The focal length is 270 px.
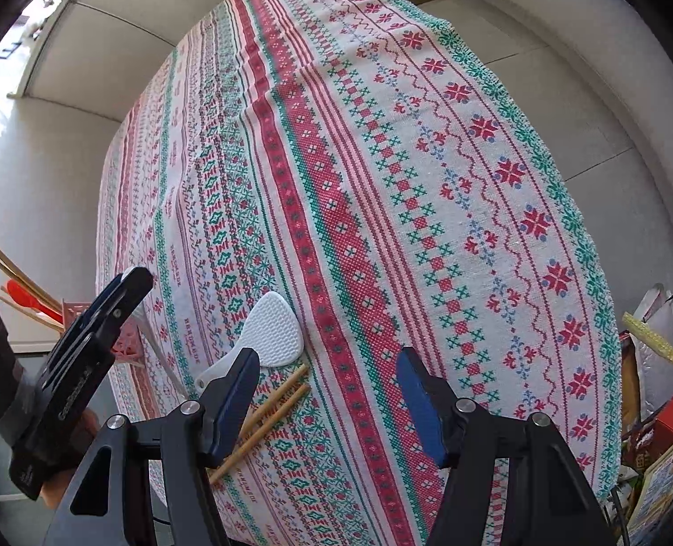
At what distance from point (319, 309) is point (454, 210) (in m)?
0.093

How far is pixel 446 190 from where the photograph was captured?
128 millimetres

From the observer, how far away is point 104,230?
0.359 meters

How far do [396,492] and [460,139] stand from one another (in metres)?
0.213

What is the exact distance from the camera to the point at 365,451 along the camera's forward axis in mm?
140

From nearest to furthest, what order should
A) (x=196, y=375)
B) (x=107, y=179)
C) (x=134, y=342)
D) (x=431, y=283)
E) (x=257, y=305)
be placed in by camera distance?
(x=431, y=283) < (x=257, y=305) < (x=196, y=375) < (x=134, y=342) < (x=107, y=179)

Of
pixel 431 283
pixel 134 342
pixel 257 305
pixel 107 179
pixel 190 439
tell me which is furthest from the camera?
pixel 107 179

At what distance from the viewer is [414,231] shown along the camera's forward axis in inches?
5.33

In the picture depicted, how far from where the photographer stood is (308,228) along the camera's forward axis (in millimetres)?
162

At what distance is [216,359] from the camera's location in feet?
0.642

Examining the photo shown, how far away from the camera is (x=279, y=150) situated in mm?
177

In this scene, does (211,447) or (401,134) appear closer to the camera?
(211,447)

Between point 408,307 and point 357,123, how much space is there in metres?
0.114

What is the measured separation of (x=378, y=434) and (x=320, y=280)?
0.320 feet

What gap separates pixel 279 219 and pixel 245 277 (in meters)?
0.048

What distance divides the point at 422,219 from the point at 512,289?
0.058 metres

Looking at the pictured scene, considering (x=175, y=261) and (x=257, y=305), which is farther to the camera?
(x=175, y=261)

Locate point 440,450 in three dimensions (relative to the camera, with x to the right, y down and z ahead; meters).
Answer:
(0.030, 0.050, 0.061)

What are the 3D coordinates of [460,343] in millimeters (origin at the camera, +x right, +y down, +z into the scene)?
(62, 34, 123)

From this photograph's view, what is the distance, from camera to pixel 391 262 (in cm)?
14.1

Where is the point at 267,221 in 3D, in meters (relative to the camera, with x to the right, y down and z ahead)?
(-0.046, -0.035, 0.176)

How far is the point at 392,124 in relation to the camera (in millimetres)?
142

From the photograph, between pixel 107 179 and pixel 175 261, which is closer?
pixel 175 261
